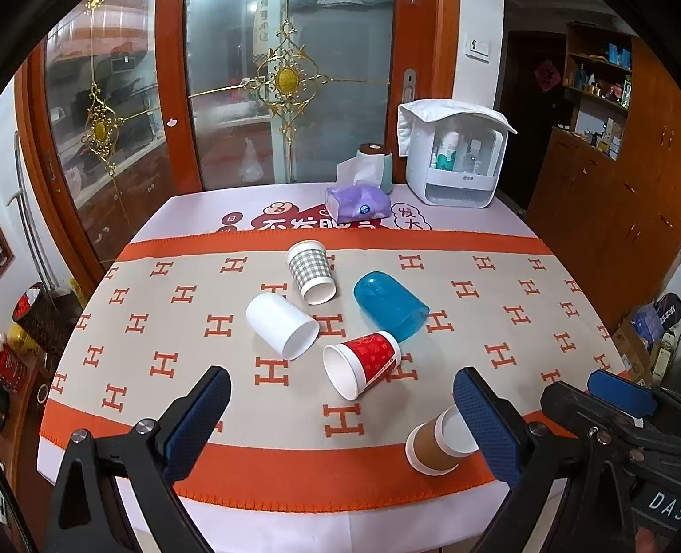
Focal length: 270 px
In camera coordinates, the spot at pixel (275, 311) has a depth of 35.0 centimeters.
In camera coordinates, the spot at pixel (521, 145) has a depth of 220.0 centimeters.
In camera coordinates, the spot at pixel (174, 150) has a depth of 67.7 centimeters.
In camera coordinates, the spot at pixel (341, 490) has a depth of 22.9 centimeters.
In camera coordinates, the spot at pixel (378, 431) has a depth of 28.5 centimeters.
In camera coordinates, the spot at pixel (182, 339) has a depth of 36.8 centimeters.
